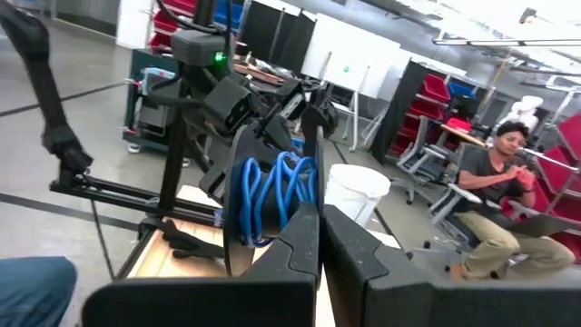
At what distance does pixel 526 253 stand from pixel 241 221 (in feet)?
8.235

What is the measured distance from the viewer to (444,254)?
259.8 centimetres

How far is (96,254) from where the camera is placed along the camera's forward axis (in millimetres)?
1546

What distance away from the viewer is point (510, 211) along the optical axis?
2302 millimetres

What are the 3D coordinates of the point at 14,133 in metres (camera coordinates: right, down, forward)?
(-2.197, -0.251, 2.298)

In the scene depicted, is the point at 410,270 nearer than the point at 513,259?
Yes

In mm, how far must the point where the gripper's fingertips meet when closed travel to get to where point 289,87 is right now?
286

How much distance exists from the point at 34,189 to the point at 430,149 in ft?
12.193

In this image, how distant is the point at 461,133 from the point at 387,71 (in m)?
1.769

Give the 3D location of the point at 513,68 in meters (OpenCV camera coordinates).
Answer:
(3.742, -1.627, 4.911)

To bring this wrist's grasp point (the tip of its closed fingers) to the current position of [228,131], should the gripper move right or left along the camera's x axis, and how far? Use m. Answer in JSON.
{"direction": "left", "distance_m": 0.084}

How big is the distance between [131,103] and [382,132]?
3.716m

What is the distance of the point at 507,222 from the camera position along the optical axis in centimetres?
203.0

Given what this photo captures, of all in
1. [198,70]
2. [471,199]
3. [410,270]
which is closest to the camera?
[410,270]

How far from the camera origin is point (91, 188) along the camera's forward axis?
76.5 cm

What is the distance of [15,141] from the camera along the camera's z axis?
2204 millimetres

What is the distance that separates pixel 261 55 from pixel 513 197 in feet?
11.026

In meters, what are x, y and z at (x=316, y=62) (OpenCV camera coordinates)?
(0.394, -1.657, 4.738)

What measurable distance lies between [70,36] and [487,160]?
6.687m

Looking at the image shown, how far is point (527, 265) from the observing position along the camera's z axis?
1980 millimetres

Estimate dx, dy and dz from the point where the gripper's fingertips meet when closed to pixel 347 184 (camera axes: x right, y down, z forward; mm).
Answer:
(355, 114, 1836)

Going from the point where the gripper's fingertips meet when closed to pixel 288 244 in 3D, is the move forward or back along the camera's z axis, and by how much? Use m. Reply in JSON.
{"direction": "back", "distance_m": 0.037}

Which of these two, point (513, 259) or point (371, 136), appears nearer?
point (513, 259)

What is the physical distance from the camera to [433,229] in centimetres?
314.3

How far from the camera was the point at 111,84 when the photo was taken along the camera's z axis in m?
3.980

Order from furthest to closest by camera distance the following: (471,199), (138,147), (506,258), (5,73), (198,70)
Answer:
(5,73) > (138,147) > (471,199) > (506,258) > (198,70)

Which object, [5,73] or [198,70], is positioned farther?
[5,73]
